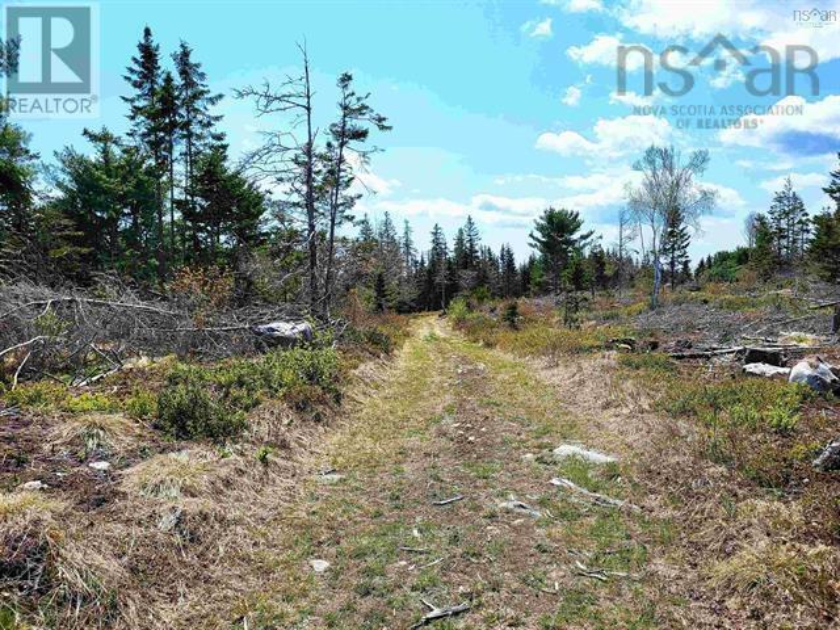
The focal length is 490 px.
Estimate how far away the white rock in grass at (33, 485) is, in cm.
455.9
